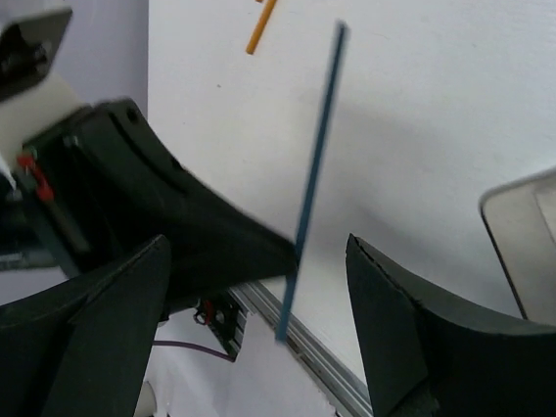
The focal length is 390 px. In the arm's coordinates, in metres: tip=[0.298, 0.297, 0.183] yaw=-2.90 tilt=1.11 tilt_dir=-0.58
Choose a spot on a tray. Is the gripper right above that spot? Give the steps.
Tray: pixel (538, 224)
Spot straight below the gripper: (474, 202)
Error right in the image ≈ 0.038 m
Error up in the image ≈ -0.007 m
Image right, in the arm's axes = (cos(yaw), sin(yaw)) = (cos(-2.90), sin(-2.90)) = (-0.971, -0.239)
Image up, in the arm's axes = (-sin(yaw), cos(yaw)) = (0.239, -0.971)
Move = error right · image right + error up · image up = 0.038 · (-0.971, -0.239) + (-0.007) · (0.239, -0.971) = (-0.039, -0.002) m
Target = tip + move = (0.298, 0.297) + (-0.039, -0.002) = (0.259, 0.295) m
Distance to move = √((-0.039)² + (-0.002)²) = 0.039 m
Lined up (within 0.02 m)? 0.039 ≥ 0.02, so no
